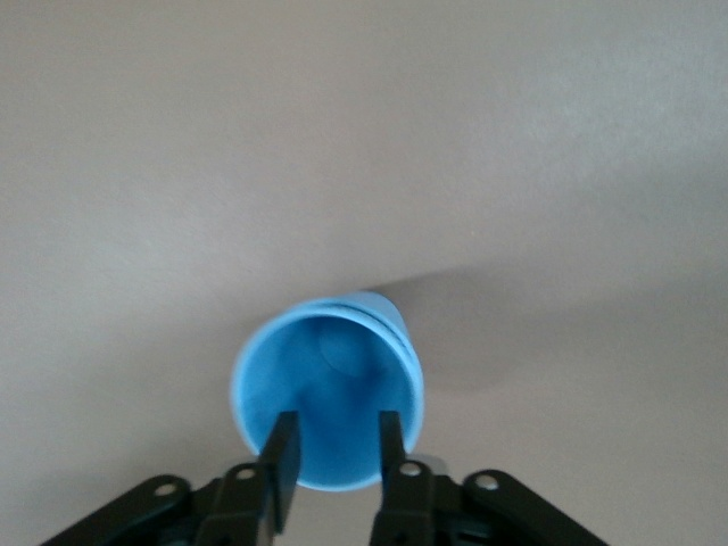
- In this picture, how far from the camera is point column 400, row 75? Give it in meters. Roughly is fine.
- 0.29 meters.
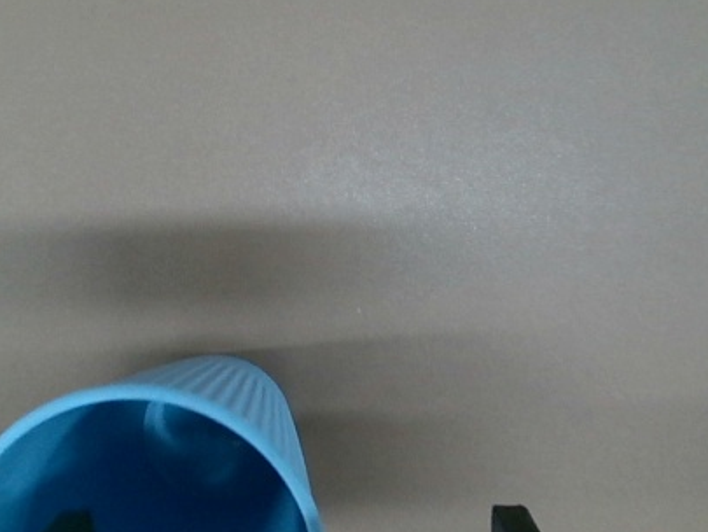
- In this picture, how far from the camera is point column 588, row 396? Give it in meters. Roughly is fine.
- 0.26 meters.
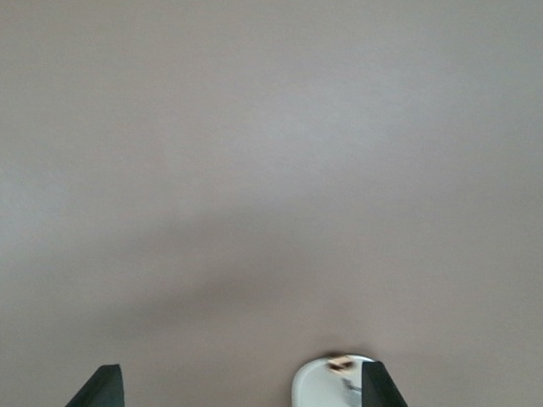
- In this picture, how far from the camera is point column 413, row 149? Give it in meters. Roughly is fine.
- 0.57 meters.
